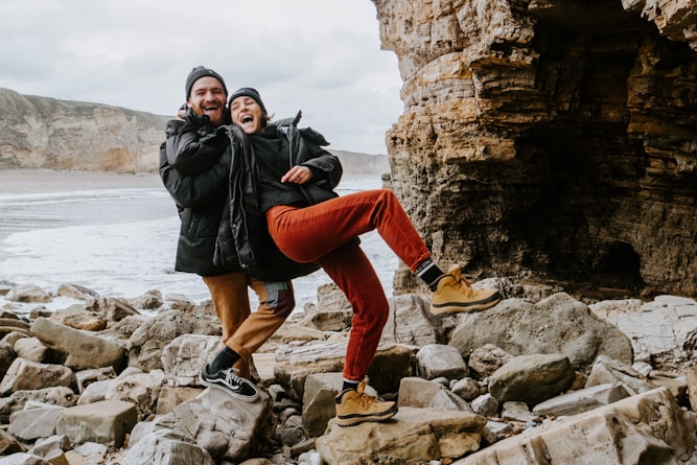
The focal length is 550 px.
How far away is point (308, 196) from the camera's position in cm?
306

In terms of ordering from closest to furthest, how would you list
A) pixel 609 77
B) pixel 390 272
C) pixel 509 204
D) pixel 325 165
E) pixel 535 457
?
pixel 535 457
pixel 325 165
pixel 609 77
pixel 509 204
pixel 390 272

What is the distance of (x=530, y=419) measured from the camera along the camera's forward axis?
3.61m

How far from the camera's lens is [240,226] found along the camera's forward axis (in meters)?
3.03

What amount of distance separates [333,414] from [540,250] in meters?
9.49

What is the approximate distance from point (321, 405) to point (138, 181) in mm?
57584

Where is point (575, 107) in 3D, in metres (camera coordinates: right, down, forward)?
(3.91, -2.17, 9.52)

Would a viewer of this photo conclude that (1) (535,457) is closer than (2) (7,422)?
Yes

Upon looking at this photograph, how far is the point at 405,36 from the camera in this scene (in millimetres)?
12651

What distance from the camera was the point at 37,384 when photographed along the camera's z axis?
4.74 metres

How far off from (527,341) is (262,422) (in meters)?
2.61

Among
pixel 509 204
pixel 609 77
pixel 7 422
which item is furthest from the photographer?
pixel 509 204

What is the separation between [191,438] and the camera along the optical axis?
10.1 feet

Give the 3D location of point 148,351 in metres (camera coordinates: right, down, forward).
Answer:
(-1.94, 1.15, 5.34)

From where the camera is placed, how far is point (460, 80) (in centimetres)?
1034

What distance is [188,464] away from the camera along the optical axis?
279 cm

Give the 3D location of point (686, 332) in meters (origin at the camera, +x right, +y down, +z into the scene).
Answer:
(3.35, 0.99, 5.65)

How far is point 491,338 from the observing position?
16.3 feet

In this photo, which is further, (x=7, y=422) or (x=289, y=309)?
(x=7, y=422)

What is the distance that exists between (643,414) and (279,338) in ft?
13.4

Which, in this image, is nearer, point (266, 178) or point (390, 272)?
point (266, 178)

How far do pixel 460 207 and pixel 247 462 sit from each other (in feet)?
29.2

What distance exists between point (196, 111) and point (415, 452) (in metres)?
2.28
